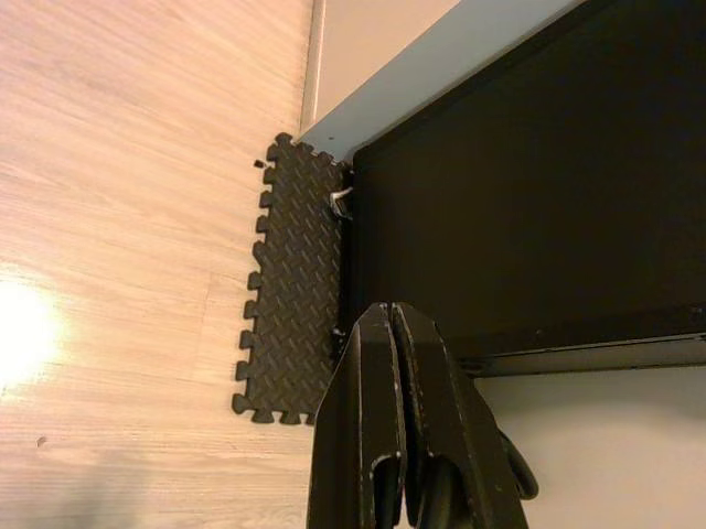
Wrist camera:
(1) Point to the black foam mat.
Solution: 296,299
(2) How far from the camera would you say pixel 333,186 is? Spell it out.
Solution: Ninety-nine centimetres.
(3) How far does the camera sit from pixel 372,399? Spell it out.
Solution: Seven centimetres.
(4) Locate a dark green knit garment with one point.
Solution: Can't see any dark green knit garment.
